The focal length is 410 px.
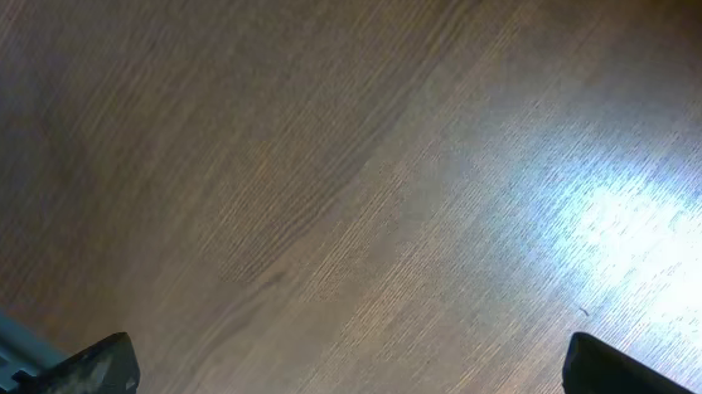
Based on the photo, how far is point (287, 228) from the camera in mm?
333

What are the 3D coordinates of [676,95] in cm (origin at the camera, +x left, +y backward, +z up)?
(-25.7, -31.9, 8.1)

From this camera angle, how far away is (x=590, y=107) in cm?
32.0

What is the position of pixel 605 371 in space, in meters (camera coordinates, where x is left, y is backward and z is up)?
(-0.050, -0.078, -0.034)

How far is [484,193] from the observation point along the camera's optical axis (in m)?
0.330

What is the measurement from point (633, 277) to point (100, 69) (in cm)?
46.4

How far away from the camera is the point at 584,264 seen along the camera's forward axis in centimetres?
34.1

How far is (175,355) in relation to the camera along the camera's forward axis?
0.349 meters

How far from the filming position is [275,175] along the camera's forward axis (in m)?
0.326

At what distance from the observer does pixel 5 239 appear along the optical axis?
0.331 m

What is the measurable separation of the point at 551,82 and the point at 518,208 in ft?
0.334

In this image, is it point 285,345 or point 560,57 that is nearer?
point 560,57

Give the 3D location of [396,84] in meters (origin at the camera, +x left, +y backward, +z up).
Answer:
(-0.035, -0.317, 0.086)

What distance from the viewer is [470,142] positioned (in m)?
0.324

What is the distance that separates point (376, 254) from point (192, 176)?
0.527 ft

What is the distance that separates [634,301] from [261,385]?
33.2 centimetres

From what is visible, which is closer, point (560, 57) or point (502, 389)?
point (560, 57)

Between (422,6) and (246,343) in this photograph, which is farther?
(246,343)

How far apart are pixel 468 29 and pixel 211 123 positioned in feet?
0.689

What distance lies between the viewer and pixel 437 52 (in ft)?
1.028

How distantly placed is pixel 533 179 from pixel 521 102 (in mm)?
62
